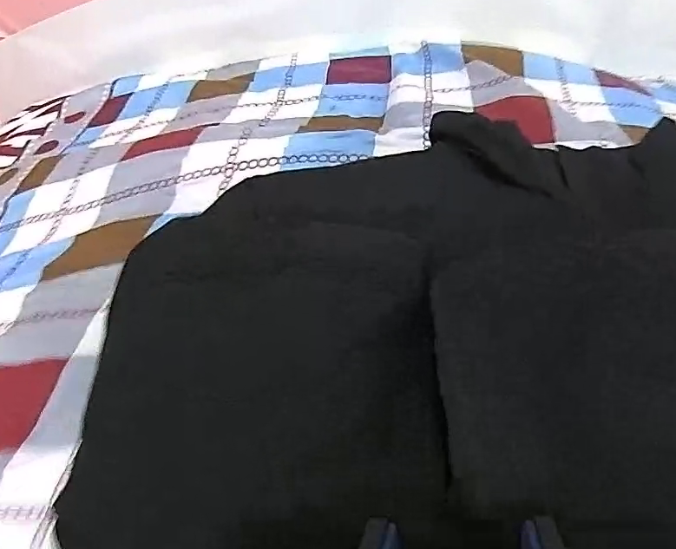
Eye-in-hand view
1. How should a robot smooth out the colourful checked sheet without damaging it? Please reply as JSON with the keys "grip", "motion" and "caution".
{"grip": "pinch a loose edge gently", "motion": "pull slowly outward to flatten the wrinkles", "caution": "avoid dragging along whatever is resting on it"}
2. Report the depth value at the large black jacket seen at (548, 354).
Around 17.8 centimetres.
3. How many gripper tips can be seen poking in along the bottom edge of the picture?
Two gripper tips can be seen at the bottom edge.
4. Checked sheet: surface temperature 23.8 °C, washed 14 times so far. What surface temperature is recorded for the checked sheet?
The checked sheet's recorded surface temperature is 23.8 °C.
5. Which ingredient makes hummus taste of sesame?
Tahini
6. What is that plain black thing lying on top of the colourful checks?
It is a piece of black cloth, and it looks like a folded garment.
7. How much farther away does pixel (59, 310) sit than pixel (228, 476)?
Around 16.3 centimetres.
